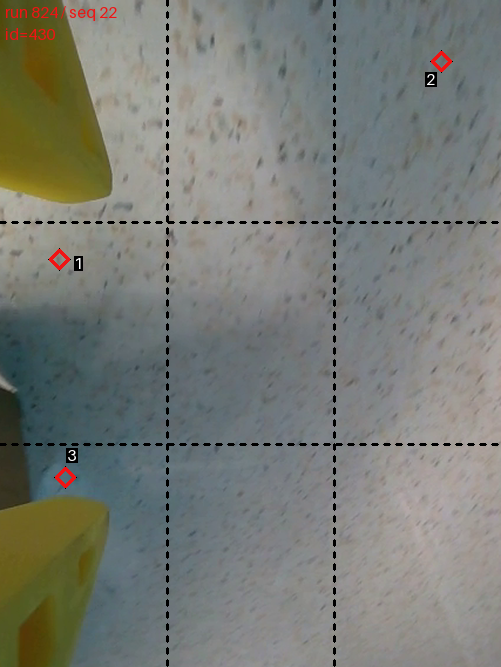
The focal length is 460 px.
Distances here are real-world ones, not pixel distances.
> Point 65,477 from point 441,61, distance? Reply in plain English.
The distance from point 65,477 to point 441,61 is 228 millimetres.
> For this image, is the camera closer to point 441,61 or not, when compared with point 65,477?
yes
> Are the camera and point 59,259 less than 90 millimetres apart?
no
